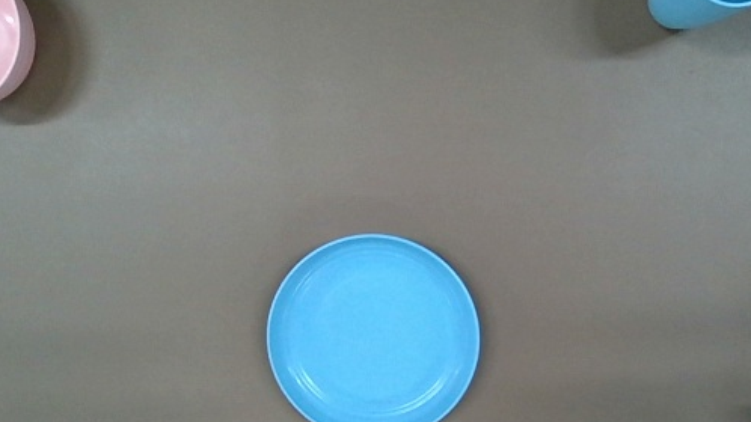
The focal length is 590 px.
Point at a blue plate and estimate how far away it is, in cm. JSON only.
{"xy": [373, 323], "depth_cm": 56.4}
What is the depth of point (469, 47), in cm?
52.8
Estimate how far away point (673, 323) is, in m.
0.563
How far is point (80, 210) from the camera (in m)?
0.560
